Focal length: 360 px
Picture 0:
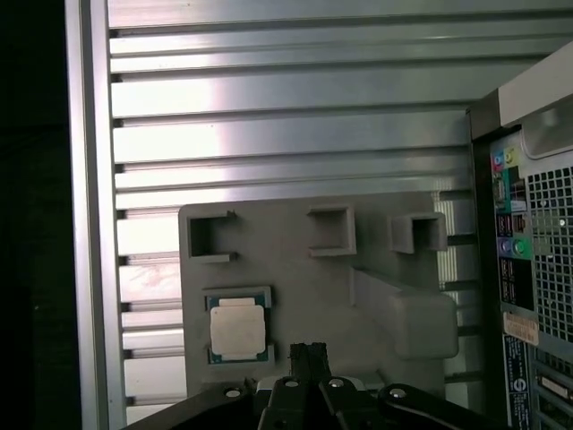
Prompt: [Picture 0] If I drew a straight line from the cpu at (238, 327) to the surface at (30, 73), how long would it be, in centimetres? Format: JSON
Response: {"estimate_cm": 126.9}

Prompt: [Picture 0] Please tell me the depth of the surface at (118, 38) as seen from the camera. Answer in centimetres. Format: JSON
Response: {"estimate_cm": 30.9}

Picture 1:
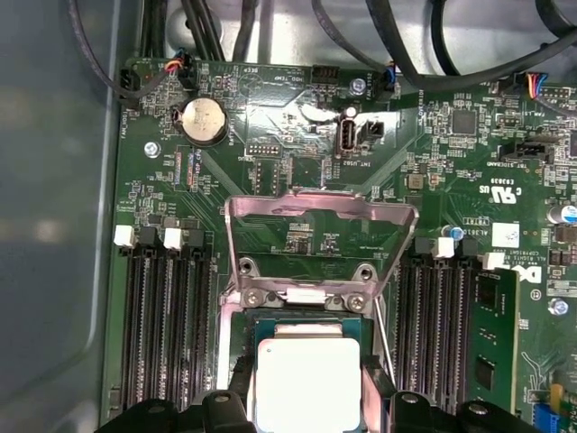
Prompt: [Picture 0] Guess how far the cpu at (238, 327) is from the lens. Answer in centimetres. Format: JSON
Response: {"estimate_cm": 28.1}

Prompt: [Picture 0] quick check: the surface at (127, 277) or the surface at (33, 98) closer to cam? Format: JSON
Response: {"estimate": "surface at (127, 277)"}

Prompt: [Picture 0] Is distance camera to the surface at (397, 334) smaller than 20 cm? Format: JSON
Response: {"estimate": true}

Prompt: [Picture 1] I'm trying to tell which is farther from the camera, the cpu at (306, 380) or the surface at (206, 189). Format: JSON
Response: {"estimate": "surface at (206, 189)"}

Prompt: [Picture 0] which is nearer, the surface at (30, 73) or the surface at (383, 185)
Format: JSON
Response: {"estimate": "surface at (383, 185)"}

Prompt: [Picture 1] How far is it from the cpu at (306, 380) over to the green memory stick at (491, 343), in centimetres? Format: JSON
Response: {"estimate_cm": 7.9}

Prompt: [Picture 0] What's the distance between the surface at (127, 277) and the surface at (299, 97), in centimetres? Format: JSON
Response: {"estimate_cm": 21.5}

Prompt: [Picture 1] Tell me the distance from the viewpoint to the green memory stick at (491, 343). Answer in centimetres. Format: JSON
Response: {"estimate_cm": 14.8}

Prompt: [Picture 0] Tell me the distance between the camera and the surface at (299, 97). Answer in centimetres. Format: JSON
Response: {"estimate_cm": 30.9}

